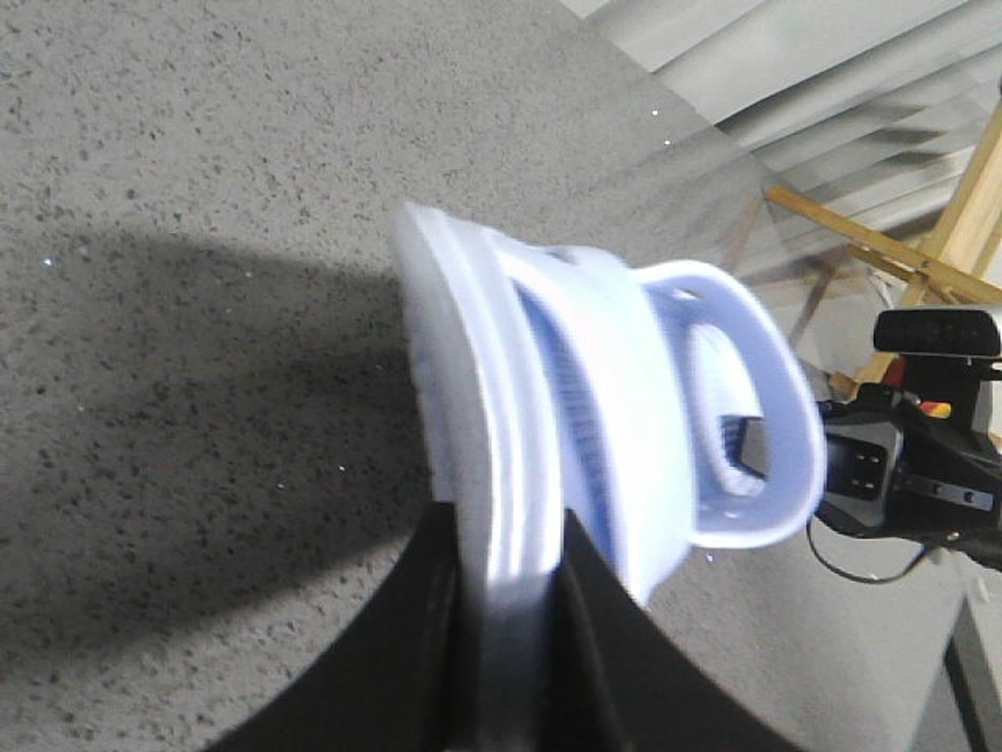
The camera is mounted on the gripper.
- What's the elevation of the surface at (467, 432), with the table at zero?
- 12.8 centimetres
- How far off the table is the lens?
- 18.9 centimetres
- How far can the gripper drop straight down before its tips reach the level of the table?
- 11.8 centimetres
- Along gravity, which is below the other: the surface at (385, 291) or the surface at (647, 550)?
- the surface at (385, 291)
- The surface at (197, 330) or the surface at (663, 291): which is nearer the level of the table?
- the surface at (197, 330)
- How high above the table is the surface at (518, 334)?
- 13.3 centimetres
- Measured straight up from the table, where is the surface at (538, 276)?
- 11.9 centimetres
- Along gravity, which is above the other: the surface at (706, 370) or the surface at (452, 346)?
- the surface at (452, 346)
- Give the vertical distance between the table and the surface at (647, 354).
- 12.1 centimetres
